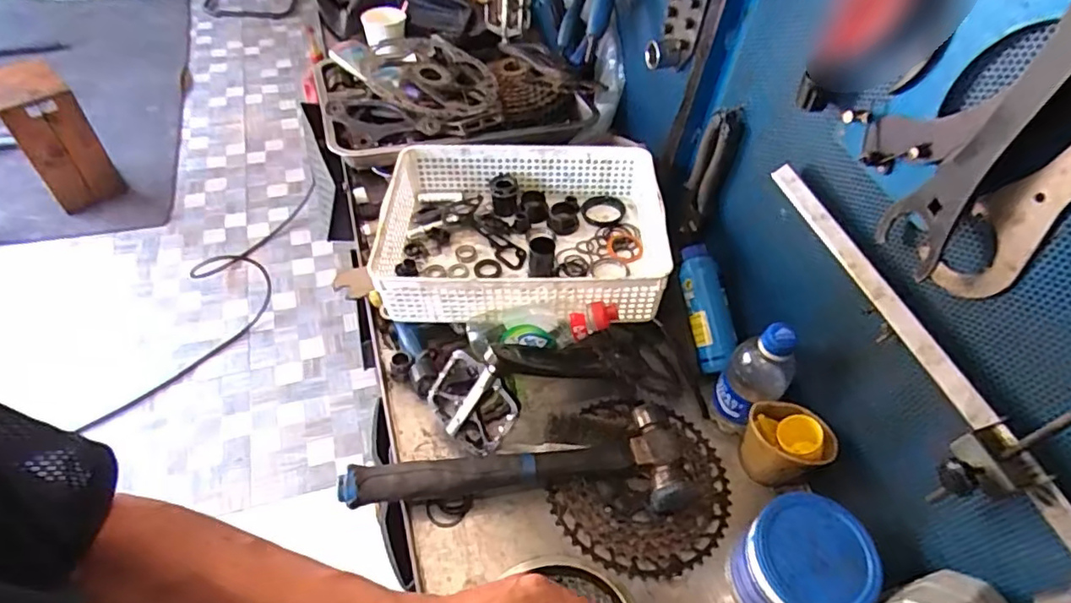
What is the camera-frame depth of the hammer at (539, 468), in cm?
59.6
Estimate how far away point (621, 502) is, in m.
0.601
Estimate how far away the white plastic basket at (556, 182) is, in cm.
73.3
